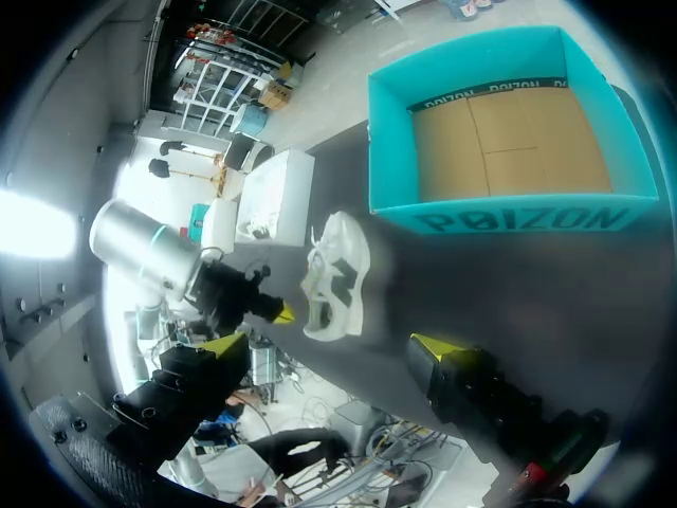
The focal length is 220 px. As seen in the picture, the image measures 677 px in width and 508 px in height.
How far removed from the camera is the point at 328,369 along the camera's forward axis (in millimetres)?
541

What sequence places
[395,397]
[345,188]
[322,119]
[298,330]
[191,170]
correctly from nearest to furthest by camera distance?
1. [395,397]
2. [345,188]
3. [298,330]
4. [322,119]
5. [191,170]

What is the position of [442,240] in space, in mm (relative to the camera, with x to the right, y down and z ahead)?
(197, -26, 362)

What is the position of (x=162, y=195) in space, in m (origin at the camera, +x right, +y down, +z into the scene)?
(-3.297, -1.168, 3.323)

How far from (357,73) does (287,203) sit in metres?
2.057

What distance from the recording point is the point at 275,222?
68.1cm

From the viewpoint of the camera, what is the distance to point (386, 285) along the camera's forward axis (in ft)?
1.451

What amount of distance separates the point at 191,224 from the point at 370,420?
6.533 feet

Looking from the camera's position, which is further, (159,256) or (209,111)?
(209,111)

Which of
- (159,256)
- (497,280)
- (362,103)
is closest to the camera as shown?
(159,256)

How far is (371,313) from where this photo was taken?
462 millimetres

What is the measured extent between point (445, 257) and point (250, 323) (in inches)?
34.22

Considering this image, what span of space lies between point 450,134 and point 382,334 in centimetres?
42.8

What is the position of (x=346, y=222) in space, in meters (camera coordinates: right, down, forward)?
(0.032, -0.070, 0.476)

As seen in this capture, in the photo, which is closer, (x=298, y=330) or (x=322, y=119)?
(x=298, y=330)

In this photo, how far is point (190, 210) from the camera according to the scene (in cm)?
376.2

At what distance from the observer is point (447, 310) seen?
34.1cm

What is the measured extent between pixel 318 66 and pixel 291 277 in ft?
10.226

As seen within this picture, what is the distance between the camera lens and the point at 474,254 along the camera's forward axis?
1.036 ft

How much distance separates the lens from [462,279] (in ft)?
1.075

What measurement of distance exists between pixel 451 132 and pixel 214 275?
492mm

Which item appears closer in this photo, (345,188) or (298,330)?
(345,188)

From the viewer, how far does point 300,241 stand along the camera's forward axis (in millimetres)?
662
